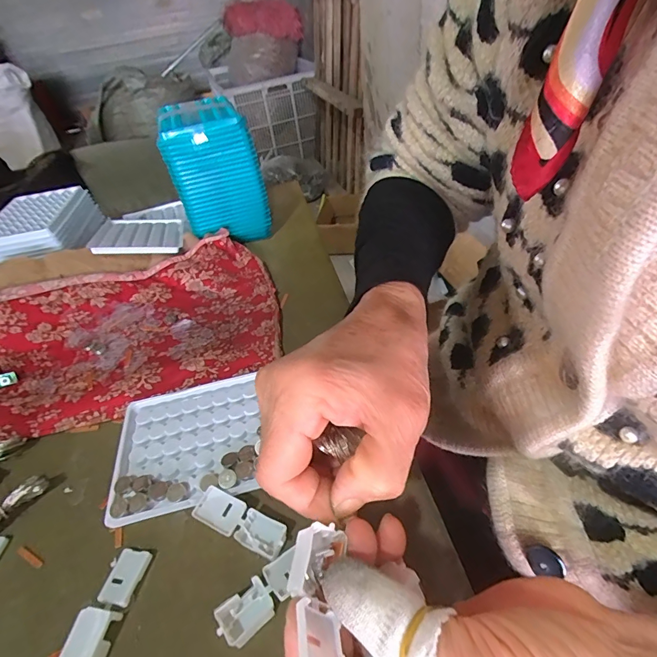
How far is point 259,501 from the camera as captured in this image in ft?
0.805

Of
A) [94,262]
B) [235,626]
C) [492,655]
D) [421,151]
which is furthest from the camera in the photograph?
[94,262]

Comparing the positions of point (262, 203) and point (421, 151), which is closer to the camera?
point (421, 151)

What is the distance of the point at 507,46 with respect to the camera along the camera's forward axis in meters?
0.198

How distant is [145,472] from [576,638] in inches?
9.46

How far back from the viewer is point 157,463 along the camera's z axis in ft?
0.864

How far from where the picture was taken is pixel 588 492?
8.99 inches

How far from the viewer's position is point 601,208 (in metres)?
0.131

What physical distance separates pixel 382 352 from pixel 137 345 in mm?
272

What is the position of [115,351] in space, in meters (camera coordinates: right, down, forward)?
(-0.193, 0.021, 0.356)

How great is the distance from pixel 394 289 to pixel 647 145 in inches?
4.57

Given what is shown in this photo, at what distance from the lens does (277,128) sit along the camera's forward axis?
2550 mm

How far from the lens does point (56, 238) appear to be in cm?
42.9

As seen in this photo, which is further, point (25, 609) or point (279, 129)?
point (279, 129)

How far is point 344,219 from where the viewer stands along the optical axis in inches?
76.71

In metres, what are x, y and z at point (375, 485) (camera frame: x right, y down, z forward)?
(0.019, 0.063, 0.157)

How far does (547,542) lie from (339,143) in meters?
2.190

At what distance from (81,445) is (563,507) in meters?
0.332

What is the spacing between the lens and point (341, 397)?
0.528ft

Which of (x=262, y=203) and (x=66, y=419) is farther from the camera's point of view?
(x=262, y=203)

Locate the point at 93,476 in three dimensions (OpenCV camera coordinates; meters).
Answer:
(-0.162, 0.103, 0.272)

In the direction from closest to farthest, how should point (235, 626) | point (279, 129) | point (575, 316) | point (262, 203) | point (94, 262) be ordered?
point (575, 316) < point (235, 626) < point (94, 262) < point (262, 203) < point (279, 129)

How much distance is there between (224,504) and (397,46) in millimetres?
1279
